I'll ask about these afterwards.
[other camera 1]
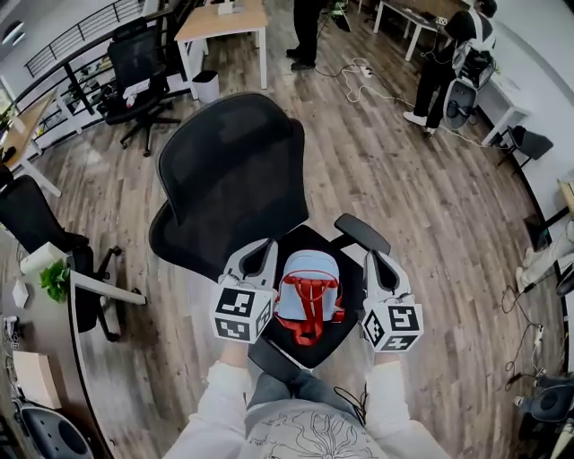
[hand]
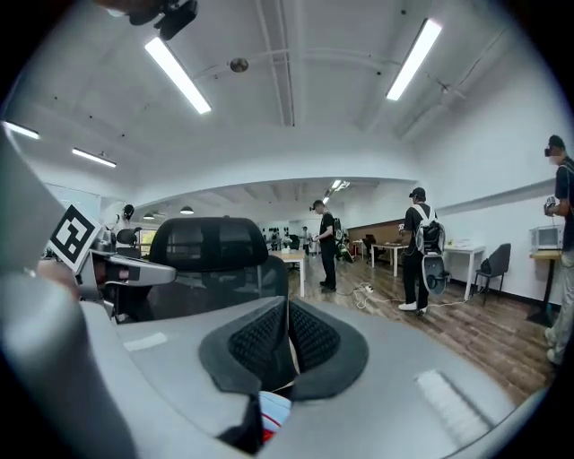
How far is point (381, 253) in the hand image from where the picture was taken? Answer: approx. 4.22 m
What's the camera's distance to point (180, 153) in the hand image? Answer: approx. 2.79 m
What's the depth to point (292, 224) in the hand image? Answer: approx. 5.68 m
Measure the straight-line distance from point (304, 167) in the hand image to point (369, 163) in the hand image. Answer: approx. 1.36 m
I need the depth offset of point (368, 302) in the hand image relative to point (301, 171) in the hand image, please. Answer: approx. -0.70 m
